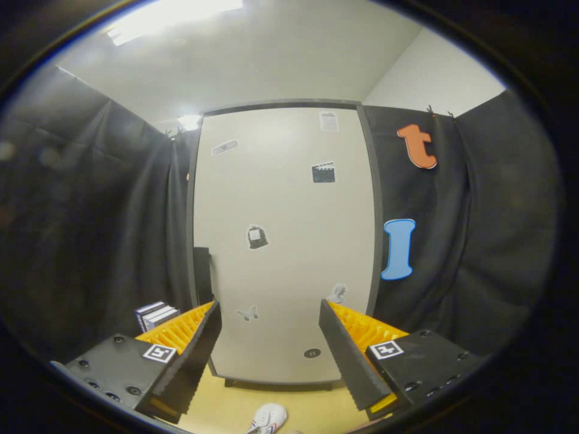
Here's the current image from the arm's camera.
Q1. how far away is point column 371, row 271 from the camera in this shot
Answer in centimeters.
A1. 34.8cm

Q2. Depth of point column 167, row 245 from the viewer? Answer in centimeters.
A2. 102.9cm

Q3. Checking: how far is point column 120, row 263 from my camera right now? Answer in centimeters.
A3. 68.2cm

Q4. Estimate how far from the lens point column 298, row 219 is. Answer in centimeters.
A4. 36.1cm

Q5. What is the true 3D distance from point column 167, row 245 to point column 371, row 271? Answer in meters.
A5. 1.132m

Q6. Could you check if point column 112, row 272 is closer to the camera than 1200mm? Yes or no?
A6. yes

